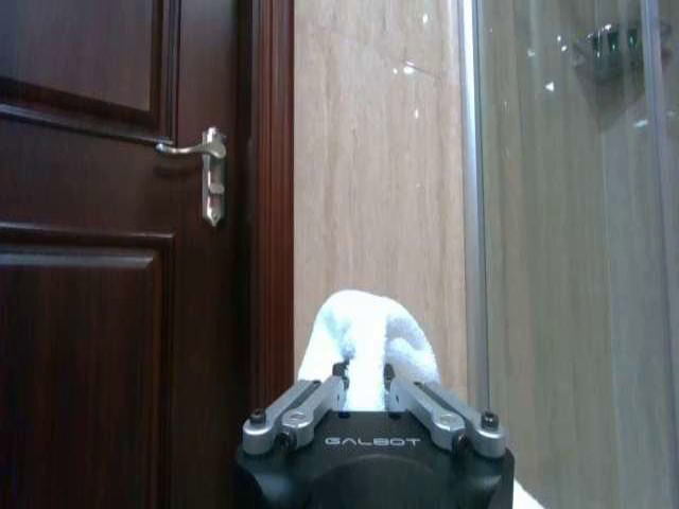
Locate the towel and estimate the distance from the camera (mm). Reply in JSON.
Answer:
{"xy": [366, 334], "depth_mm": 205}

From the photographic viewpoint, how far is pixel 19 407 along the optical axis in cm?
53.1

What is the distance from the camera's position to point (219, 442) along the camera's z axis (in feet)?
2.188

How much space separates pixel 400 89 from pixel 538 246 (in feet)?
1.385

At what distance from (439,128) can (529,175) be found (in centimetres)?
23.2

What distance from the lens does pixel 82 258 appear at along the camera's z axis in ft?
1.887

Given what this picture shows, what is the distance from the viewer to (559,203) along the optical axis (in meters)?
0.755

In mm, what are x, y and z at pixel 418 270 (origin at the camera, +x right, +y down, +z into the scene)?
(179, 23, 825)

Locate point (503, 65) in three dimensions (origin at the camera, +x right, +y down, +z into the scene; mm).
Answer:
(421, -381, 906)

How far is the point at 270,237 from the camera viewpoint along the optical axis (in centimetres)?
62.3

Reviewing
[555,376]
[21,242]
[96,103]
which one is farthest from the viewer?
[555,376]

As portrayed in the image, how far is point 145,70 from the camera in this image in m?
0.636

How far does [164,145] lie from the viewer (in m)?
0.647

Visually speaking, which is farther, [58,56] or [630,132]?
[630,132]

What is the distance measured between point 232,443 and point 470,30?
38.19 inches

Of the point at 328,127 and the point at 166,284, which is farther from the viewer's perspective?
the point at 328,127

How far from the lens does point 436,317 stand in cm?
84.7

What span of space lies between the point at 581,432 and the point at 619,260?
0.887 feet
